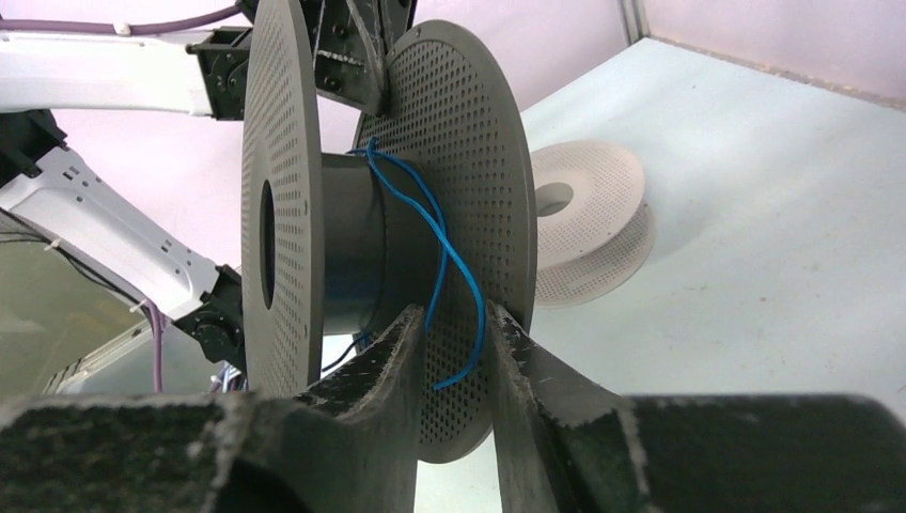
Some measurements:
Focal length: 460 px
- Which of the white perforated spool near 595,166 or the grey spool near 451,125 could a straight wire from the camera reach only using the longer length?
- The white perforated spool
- Suppose you skip the white perforated spool near 595,166 except when it is nearer the camera than the grey spool near 451,125. Do you skip the white perforated spool near 595,166?
- Yes
- After releasing the grey spool near 451,125, which way in the camera image should the wrist move to get to the white perforated spool near 595,166, right or left?
- Right
- When the grey spool near 451,125 is spotted after the white perforated spool near 595,166 during a straight side-to-side glance across the photo, toward which side, left or right, is the glance moving?
- Left
